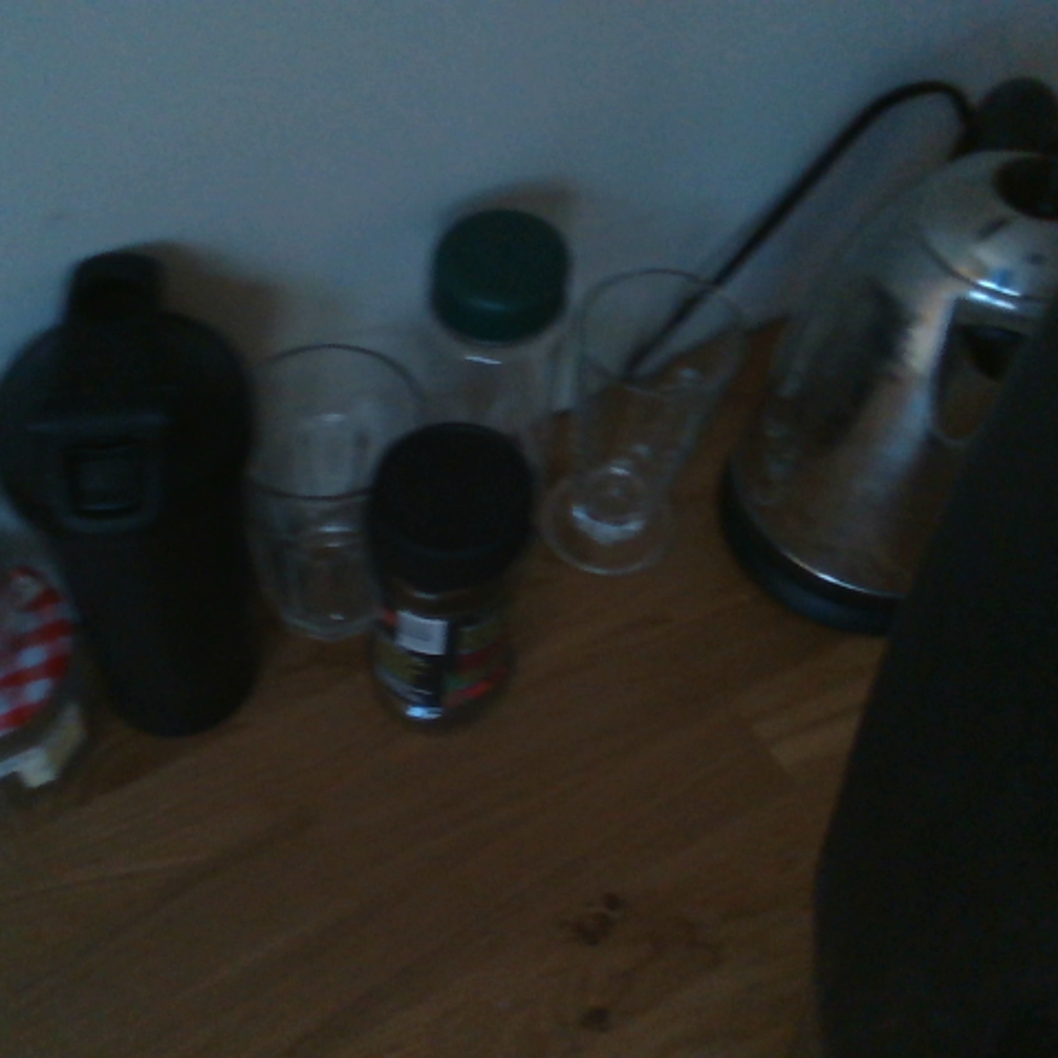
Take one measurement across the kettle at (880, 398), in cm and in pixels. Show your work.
True size ≈ 23.5 cm
Endpoints: (775, 594), (1015, 150)
Apparent size = √((1015 - 775)² + (594 - 150)²) = 505 px
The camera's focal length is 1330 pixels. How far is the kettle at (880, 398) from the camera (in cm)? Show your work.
Distance = focal length · true size / apparent size = 1330 · 23.5 / 505 = 61.9 cm
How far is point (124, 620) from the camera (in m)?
0.520
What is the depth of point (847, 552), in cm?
64.5
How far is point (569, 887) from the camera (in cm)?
58.7
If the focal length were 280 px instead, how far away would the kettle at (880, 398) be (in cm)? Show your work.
Distance = focal length · true size / apparent size = 280 · 23.5 / 505 = 13.0 cm
